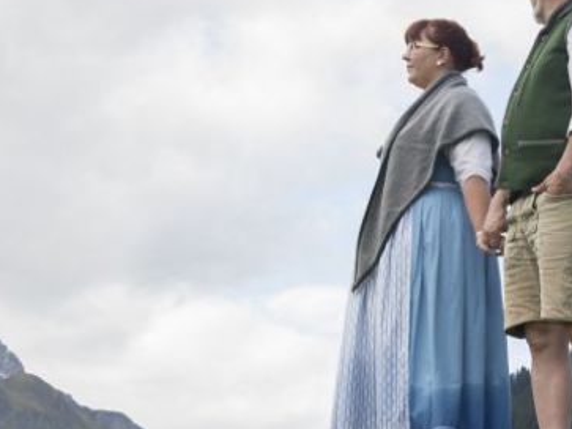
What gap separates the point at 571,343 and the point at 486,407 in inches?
87.6

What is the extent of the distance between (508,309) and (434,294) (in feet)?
6.54

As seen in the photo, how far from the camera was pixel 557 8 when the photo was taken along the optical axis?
9196mm

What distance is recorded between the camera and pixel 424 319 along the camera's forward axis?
11068 millimetres

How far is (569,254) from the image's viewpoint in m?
8.59

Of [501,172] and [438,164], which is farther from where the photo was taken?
[438,164]

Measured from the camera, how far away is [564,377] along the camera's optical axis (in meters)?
8.83

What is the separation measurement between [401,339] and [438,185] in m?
1.20

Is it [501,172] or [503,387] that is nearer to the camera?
[501,172]

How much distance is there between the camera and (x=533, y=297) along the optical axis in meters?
8.96

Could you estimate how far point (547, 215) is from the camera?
8.68 m

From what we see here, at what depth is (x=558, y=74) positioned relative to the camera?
8962 millimetres

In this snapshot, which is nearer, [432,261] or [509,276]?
[509,276]

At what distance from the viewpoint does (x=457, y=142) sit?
1118cm

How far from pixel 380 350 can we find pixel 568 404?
252 centimetres

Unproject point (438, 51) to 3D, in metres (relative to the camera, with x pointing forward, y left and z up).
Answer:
(11.58, -1.16, 1.24)

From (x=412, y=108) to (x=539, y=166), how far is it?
273 cm

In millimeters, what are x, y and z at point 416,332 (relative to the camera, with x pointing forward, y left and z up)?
(11062, -945, -854)

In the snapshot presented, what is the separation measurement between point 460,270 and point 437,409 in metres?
1.07

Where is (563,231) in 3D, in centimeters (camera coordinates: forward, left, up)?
(861, -158, -9)

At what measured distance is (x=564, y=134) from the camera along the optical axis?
8885 millimetres
